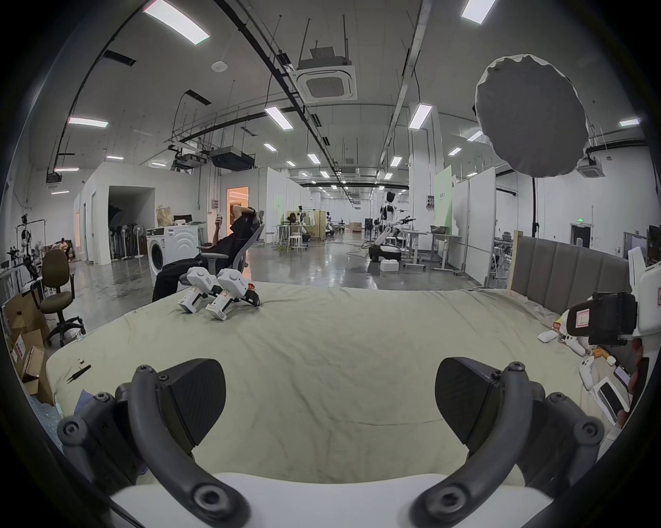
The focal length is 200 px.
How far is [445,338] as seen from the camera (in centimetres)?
53.0

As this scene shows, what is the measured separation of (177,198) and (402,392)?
7915 mm

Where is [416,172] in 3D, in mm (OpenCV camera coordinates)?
(2639, -2868, 5257)

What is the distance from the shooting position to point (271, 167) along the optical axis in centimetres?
681.9

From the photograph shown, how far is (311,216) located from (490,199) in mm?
5802

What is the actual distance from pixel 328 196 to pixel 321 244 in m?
2.101

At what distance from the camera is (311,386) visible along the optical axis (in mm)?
366

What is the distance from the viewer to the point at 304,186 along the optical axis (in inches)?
284.98

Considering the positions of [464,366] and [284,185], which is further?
[284,185]

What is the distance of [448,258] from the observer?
383.1 cm

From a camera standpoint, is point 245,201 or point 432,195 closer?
point 432,195

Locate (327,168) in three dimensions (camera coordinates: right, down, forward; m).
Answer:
(-0.135, -3.909, 7.290)

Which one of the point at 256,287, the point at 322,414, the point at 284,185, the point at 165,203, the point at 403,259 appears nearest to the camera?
the point at 322,414

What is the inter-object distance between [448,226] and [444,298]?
10.242 ft

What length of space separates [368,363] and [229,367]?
34.7 centimetres

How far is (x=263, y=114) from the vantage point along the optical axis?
366.2 cm

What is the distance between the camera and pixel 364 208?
275.83 inches

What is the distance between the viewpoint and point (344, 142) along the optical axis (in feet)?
21.870

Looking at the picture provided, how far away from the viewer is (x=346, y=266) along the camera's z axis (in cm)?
386.6

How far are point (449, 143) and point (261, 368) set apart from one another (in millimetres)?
7883

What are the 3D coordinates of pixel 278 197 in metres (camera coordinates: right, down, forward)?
(-1.910, -2.460, 6.668)

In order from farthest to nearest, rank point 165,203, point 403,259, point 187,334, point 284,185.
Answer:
1. point 284,185
2. point 165,203
3. point 403,259
4. point 187,334

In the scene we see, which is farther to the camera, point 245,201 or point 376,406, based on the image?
point 245,201
